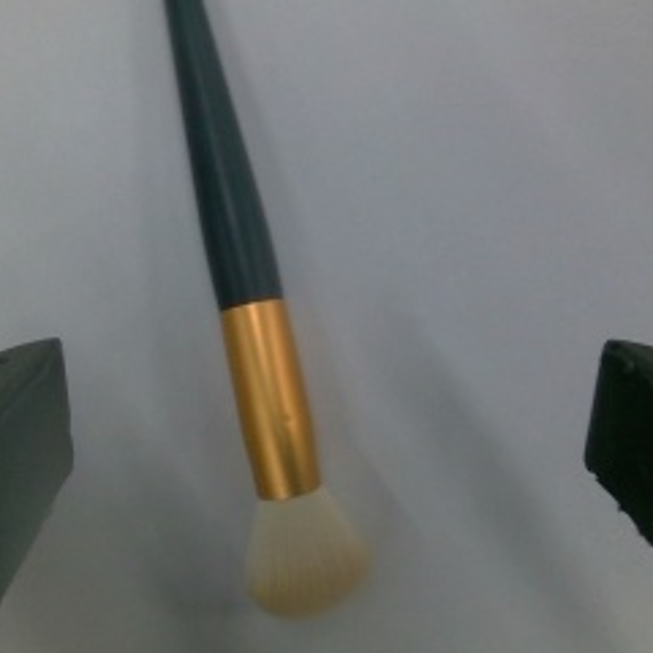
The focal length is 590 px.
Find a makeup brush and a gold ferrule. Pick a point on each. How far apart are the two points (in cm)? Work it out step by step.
Makeup brush: pixel (308, 559), depth: about 15.7 cm
Gold ferrule: pixel (254, 322), depth: about 14.0 cm
Offset in the image plane: about 6.4 cm
Depth offset = 15.7 - 14.0 = 1.7 cm
Distance = sqrt(offset in the image plane^2 + depth offset^2) = sqrt(6.4^2 + 1.7^2) = 6.6 cm
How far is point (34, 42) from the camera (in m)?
0.157
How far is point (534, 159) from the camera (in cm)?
15.5
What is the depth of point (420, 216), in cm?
15.6
